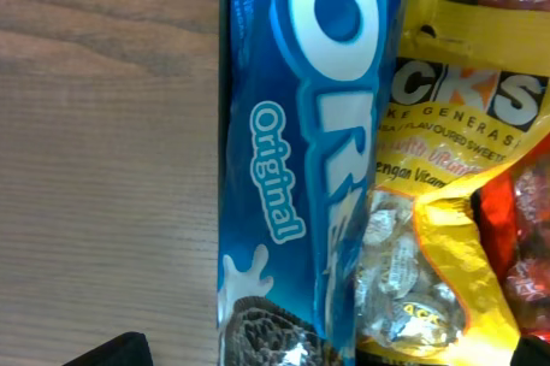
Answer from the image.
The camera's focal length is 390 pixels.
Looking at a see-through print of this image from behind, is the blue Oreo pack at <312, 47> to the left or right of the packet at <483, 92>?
right

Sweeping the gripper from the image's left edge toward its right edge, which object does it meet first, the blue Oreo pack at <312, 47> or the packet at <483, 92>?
the blue Oreo pack

